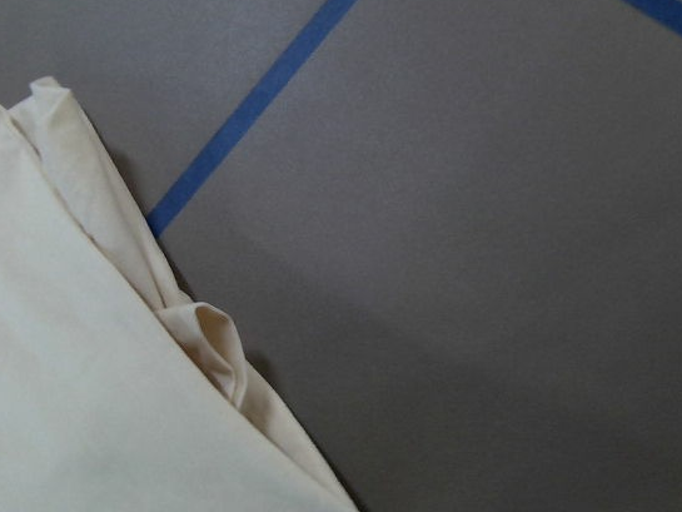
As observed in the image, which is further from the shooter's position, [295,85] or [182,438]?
[295,85]

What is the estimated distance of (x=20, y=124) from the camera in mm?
247

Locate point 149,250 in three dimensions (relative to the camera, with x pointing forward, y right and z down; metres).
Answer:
(0.222, -0.074, -0.002)

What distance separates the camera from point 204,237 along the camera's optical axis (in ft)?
0.74

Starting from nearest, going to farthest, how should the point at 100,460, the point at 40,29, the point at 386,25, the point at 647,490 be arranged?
the point at 647,490 < the point at 100,460 < the point at 386,25 < the point at 40,29

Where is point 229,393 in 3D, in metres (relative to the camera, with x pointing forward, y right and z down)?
(0.198, -0.038, 0.047)

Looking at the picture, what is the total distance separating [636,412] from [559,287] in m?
0.04

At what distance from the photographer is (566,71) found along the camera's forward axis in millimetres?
204

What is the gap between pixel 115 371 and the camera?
20.6 centimetres

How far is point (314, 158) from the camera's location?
0.22m

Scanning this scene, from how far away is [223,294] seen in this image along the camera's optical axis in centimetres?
21.9

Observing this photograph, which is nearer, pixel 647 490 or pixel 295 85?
pixel 647 490

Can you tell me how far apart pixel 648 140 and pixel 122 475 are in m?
0.21

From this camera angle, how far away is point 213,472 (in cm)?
19.1

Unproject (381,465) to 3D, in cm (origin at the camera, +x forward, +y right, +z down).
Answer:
(19.5, 1.4, 7.1)

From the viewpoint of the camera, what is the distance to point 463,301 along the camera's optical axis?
0.20 metres

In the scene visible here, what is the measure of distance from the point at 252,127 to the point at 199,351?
0.295ft

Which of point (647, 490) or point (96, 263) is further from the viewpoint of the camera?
point (96, 263)

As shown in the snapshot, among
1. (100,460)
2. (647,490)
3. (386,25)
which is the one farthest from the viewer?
(386,25)

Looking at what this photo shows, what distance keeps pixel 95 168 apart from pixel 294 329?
10.1cm

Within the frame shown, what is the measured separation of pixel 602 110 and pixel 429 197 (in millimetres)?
64

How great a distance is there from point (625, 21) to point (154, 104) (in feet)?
0.59

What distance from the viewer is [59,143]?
228 millimetres
